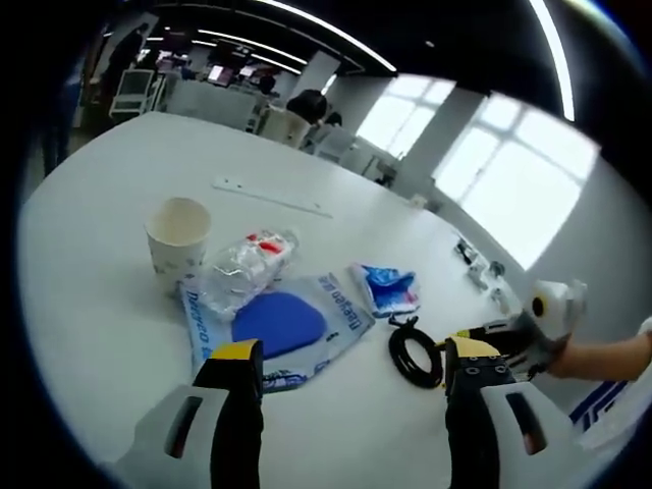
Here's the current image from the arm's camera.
Question: If I'm looking through this camera, how far away is the point at (203, 315)?
Answer: 0.5 feet

Question: Any idea how far the point at (203, 315) is from the point at (396, 158)?
Answer: 11.7 feet

Question: Is the point at (396, 158) further away from the camera than the point at (523, 221)? Return a boolean.
Answer: True

